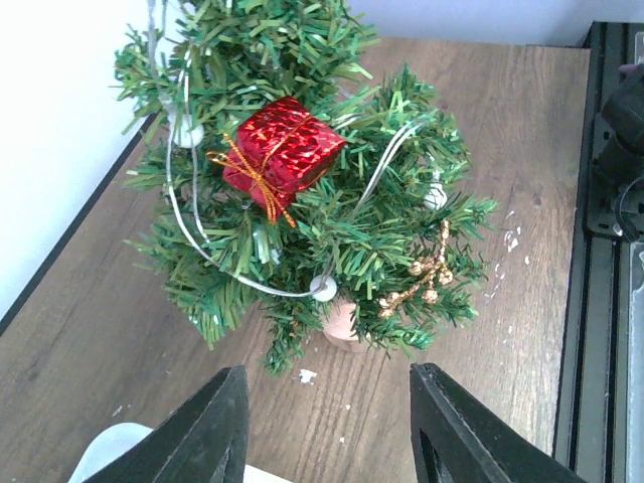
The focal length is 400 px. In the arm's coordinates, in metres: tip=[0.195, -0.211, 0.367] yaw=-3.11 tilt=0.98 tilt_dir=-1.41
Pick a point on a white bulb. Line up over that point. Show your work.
White bulb: pixel (329, 291)
Going straight down, the gripper lands at: (396, 456)
Offset right in the picture ≈ -0.020 m
Offset up in the picture ≈ 0.073 m
Picture right, in the arm's axes = (cos(yaw), sin(yaw)) = (cos(-3.11), sin(-3.11)) = (-1.000, -0.032)
Picture up, in the arm's axes = (-sin(yaw), cos(yaw)) = (0.032, -1.000)
Move = offset right * picture right + offset up * picture up = -0.020 * (-1.000, -0.032) + 0.073 * (0.032, -1.000) = (0.022, -0.072) m
Target = tip + move = (0.195, -0.211) + (0.022, -0.072) = (0.217, -0.283) m
Distance to move = sqrt(0.022^2 + (-0.072)^2) = 0.075 m
Lined up before moving (within 0.02 m)? 0.075 >= 0.02, so no
